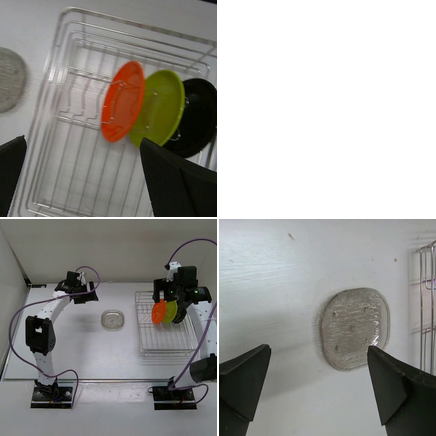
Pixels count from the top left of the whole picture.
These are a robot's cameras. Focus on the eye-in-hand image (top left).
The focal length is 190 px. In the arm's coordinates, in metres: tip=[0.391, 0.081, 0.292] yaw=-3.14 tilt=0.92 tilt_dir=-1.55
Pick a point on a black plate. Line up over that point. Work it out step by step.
Black plate: at (195, 117)
Where the gripper would land: (90, 131)
Offset right in the picture ≈ 0.179 m
Offset up in the picture ≈ 0.028 m
Picture right, in the arm's axes = (cos(yaw), sin(yaw)) = (cos(-3.14), sin(-3.14)) = (-1.000, -0.002)
Picture up, in the arm's axes = (-sin(yaw), cos(yaw)) = (0.002, -1.000)
Move = offset right × picture right + offset up × picture up = 0.179 × (-1.000, -0.002) + 0.028 × (0.002, -1.000) = (-0.179, -0.028) m
Goal = tip + move = (0.391, 0.081) + (-0.179, -0.028) = (0.212, 0.053) m
Distance to move = √((-0.179)² + (-0.028)²) = 0.181 m
Lined up before the move (within 0.02 m)? 0.181 ≥ 0.02, so no
